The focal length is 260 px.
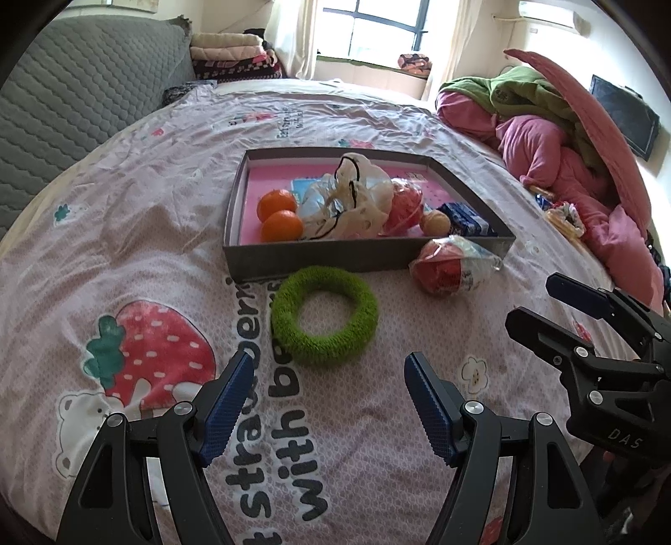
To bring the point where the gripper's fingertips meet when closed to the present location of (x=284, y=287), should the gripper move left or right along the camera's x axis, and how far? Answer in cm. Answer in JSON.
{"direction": "left", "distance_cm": 3.2}

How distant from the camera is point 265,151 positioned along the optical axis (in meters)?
0.328

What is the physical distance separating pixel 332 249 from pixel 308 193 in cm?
7.7

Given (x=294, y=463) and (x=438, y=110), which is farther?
(x=438, y=110)

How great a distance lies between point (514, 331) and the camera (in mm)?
112

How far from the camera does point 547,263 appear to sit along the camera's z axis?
0.283 m

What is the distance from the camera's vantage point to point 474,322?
0.194 metres

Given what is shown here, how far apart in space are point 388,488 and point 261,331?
130 millimetres

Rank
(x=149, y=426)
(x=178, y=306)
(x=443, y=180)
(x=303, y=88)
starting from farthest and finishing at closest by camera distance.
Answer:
(x=303, y=88) > (x=443, y=180) > (x=178, y=306) > (x=149, y=426)

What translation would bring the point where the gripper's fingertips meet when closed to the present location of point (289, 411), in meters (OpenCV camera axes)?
(-0.025, 0.040, 0.012)

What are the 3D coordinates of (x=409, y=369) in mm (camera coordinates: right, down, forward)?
(35, 38, 111)

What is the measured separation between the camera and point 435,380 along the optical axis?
9.1cm

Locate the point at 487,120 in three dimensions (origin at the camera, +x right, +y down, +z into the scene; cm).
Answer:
(58.3, -62.7, 68.6)

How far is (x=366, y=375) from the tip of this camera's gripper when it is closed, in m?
0.046

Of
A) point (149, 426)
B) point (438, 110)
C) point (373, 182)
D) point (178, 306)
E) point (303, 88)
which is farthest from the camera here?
point (303, 88)

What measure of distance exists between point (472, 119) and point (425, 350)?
98.4 centimetres

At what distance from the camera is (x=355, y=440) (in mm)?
134

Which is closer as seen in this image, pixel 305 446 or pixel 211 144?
pixel 305 446

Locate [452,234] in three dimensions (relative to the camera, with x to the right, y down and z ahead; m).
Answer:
(0.133, -0.059, 0.260)

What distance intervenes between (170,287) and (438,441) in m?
0.204

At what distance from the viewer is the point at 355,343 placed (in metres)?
0.155

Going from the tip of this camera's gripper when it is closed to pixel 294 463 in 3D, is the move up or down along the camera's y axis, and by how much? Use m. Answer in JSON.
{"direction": "down", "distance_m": 0.064}

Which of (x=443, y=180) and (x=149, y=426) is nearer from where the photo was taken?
(x=149, y=426)

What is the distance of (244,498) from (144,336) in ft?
0.405

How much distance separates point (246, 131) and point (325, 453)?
0.533 metres

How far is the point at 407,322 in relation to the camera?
0.188 metres

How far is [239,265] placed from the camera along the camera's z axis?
192 millimetres
